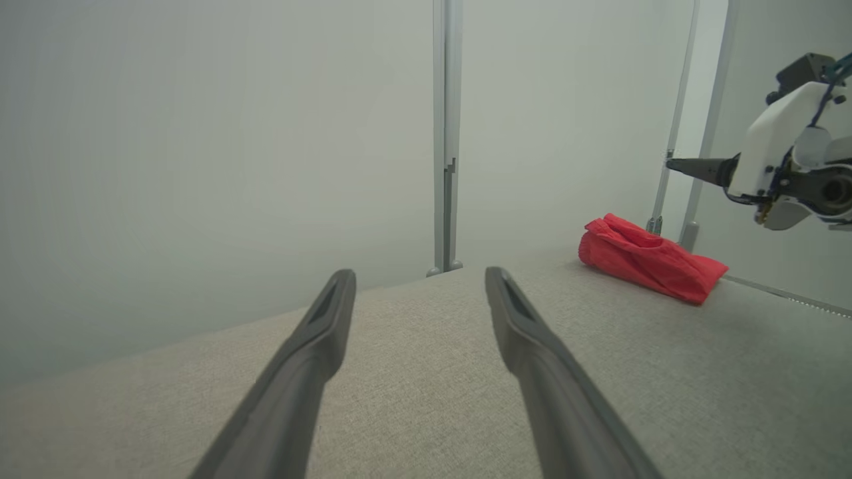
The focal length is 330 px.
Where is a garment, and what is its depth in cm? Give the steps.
Location: (649, 259)
Opposite edges: (639, 285), (661, 236)
Apparent size = sqrt((661 - 639)**2 + (285 - 236)**2) = 54 px
True size ~ 6.4 cm
Distance from the camera = focal length * true size / apparent size = 330 * 6.4 / 54 = 39.1 cm
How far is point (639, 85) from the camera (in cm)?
100.1
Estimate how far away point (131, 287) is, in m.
0.509
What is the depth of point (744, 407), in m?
0.216
